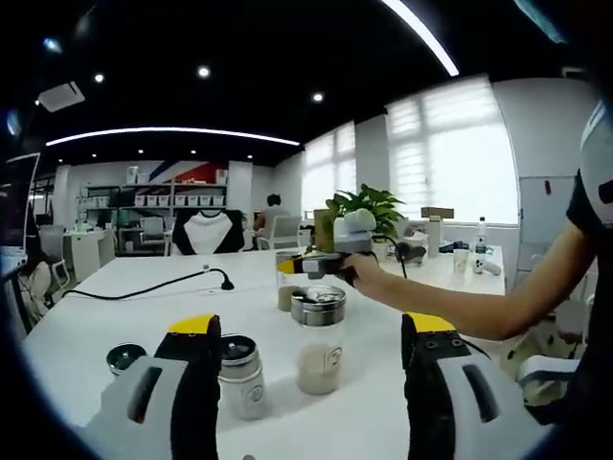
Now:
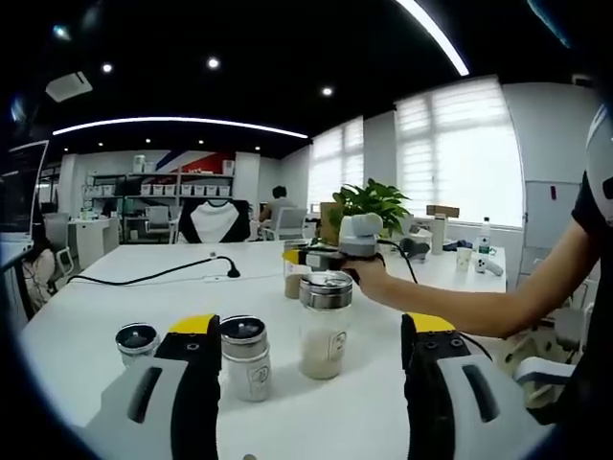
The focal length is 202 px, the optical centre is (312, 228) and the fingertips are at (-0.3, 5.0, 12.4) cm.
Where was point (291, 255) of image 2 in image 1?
[285, 265]
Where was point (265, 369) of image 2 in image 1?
[259, 388]
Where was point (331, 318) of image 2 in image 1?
[326, 333]
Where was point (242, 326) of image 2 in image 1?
[233, 346]
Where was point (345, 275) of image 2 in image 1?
[338, 287]
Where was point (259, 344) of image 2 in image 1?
[250, 364]
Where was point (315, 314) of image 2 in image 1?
[309, 330]
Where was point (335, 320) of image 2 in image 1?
[330, 334]
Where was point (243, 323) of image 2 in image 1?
[234, 343]
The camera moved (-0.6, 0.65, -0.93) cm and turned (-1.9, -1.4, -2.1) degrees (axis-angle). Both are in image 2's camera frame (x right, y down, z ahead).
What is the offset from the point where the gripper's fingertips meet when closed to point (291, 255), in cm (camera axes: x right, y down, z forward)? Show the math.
Match in image 1: (285, 265)
Lens distortion: small
Corrected for the turn = (285, 265) rotated by (1.9, 1.4, 2.1) degrees = (289, 257)
Disparity in x = 289 − 291 = -2 px, too small to triangulate
Depth ≈ 38.9 cm
Right of the camera = (x − centre x) × depth ÷ focal length = (291 − 312) × 38.9 ÷ 202 = -4.0 cm
Down from the camera = (y − centre y) × depth ÷ focal length = (255 − 228) × 38.9 ÷ 202 = 5.2 cm
From the fingertips = (right, down, depth) − fingertips = (-4.0, 5.2, 38.9) − (-0.3, 5.0, 12.4) = (-3.7, 0.2, 26.5) cm
Would closing now pinch that exact spot? no
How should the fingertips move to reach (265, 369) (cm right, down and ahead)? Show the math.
Match in image 1: (259, 388)
Lens distortion: too large to triangulate
Depth ≈ 14.8 cm
Right of the camera ≈ -4.3 cm
Down from the camera ≈ 12.9 cm
From the fingertips = (right, down, depth) − fingertips = (-4.3, 12.9, 14.8) − (-0.3, 5.0, 12.4) = (-4.0, 7.9, 2.4) cm
Would closing now pinch that exact spot? no
